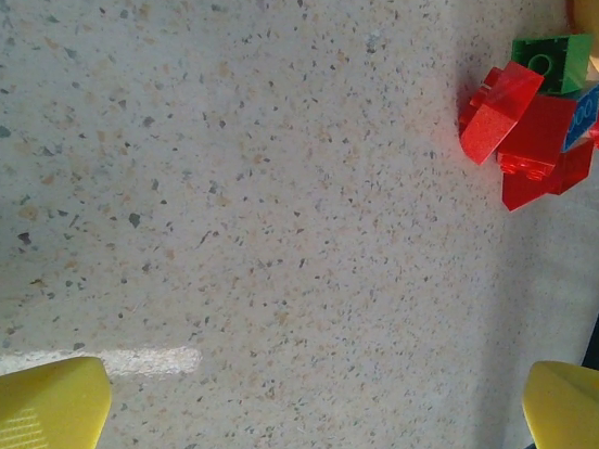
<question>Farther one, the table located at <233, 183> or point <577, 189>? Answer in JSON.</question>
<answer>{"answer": "point <577, 189>"}</answer>
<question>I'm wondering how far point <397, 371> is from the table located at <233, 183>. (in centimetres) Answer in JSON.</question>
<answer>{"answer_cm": 16.9}</answer>
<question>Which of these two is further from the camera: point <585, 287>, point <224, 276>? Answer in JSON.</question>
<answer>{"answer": "point <585, 287>"}</answer>
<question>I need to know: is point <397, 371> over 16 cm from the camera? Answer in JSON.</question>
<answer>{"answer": true}</answer>
